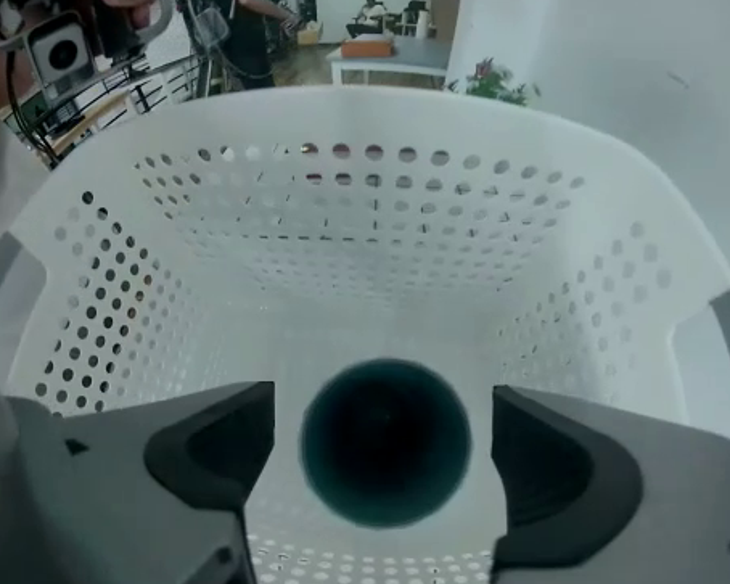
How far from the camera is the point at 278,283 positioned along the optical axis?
22.4 cm

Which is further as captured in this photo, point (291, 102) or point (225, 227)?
point (225, 227)

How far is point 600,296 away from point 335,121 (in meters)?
0.172

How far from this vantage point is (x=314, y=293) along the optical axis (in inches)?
9.08

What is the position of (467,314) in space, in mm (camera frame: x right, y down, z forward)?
(101, 24, 226)

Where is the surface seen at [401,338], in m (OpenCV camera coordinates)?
(0.036, 0.048, 0.238)

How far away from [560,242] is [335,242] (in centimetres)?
15.0

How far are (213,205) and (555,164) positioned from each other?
0.207m

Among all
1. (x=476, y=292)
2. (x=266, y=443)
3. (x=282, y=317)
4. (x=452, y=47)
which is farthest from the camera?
(x=452, y=47)

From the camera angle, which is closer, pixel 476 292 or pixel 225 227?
pixel 225 227

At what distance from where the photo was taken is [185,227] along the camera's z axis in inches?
6.47

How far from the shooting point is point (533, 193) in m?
0.104

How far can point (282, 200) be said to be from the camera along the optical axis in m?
0.134

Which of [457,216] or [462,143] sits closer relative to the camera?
[462,143]

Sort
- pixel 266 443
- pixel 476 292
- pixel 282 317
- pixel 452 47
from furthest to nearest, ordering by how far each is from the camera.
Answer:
pixel 452 47
pixel 282 317
pixel 476 292
pixel 266 443

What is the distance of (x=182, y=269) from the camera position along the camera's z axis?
194 millimetres

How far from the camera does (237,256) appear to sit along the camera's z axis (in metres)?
0.192

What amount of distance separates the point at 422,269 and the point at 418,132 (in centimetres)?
10.2

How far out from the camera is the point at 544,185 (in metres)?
0.098

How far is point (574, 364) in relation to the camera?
12.0 cm

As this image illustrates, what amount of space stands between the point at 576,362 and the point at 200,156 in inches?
10.35

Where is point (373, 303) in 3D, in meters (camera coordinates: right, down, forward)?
(0.008, 0.011, 0.231)

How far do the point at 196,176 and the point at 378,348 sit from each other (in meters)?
0.210
